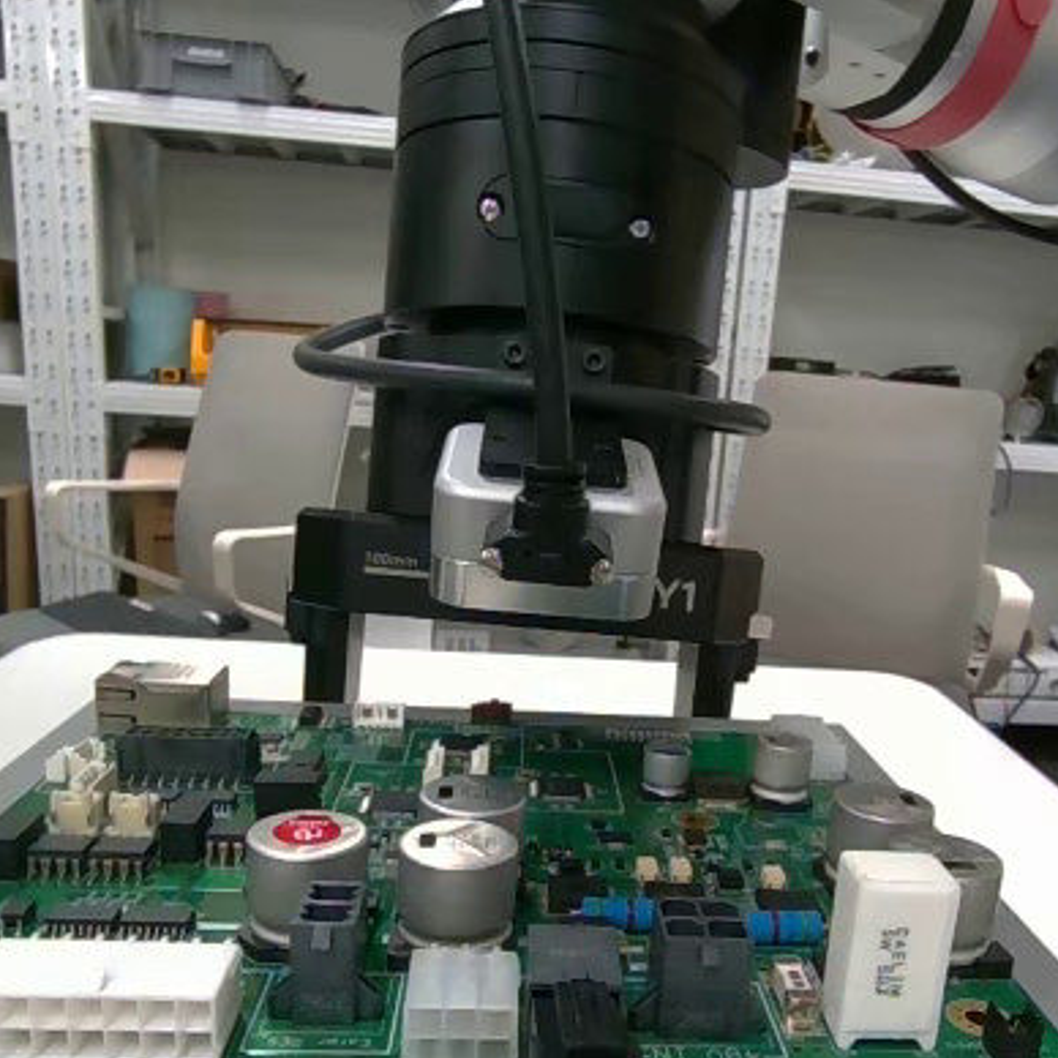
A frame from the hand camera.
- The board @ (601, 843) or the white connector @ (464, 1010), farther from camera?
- The board.
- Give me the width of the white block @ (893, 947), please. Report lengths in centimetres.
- 1.7 centimetres.
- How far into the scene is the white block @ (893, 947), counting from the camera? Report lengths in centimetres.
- 14.3 centimetres.
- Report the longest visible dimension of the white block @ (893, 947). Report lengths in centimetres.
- 2.6 centimetres.
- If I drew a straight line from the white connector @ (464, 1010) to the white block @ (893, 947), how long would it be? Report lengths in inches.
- 2.2 inches.
